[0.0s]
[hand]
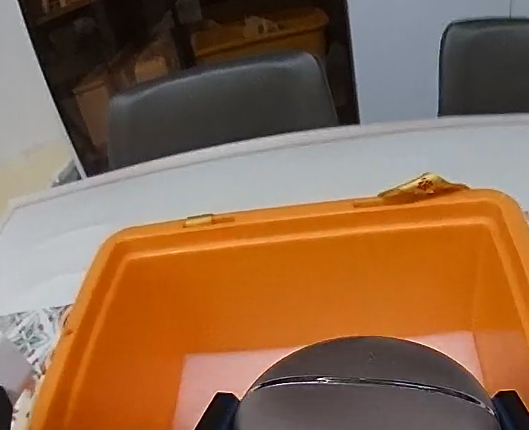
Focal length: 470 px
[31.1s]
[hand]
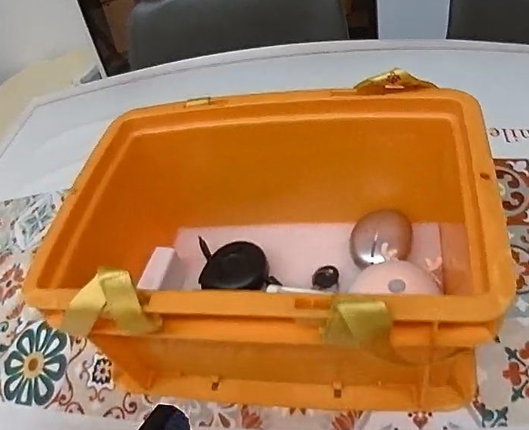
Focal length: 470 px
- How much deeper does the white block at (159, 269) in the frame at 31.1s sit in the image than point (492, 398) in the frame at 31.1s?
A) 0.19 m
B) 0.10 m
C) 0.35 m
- B
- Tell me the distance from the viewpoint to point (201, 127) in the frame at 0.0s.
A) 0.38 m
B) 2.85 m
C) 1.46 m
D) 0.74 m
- D
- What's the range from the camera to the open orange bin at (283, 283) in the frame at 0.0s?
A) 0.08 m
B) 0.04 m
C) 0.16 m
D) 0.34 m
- D
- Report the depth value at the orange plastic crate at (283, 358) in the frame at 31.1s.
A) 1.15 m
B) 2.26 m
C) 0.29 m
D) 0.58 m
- C
